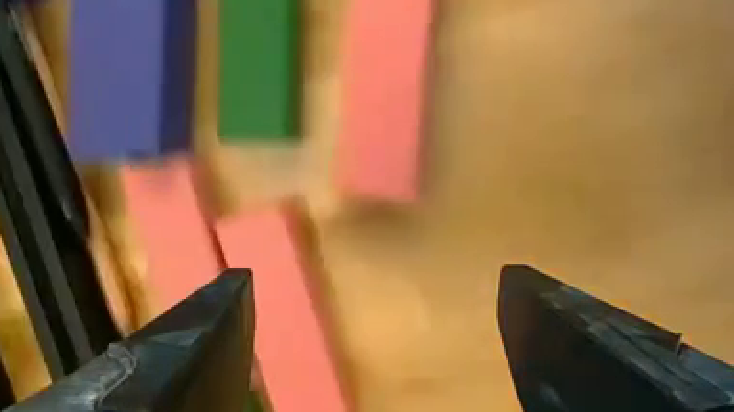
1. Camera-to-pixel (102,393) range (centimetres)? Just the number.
6.1
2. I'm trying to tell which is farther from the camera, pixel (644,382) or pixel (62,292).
pixel (62,292)
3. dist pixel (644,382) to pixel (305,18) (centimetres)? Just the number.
15.8
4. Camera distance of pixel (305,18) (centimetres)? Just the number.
19.6
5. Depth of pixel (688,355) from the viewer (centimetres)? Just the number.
7.4
